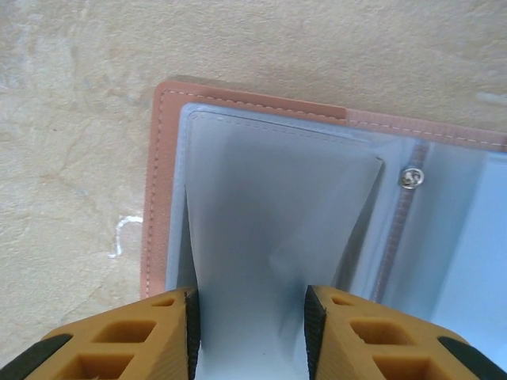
Your fingertips get to the wallet at (277,195) if you move the hand 1 centimetre to the right, 3 centimetres up and 1 centimetre forward.
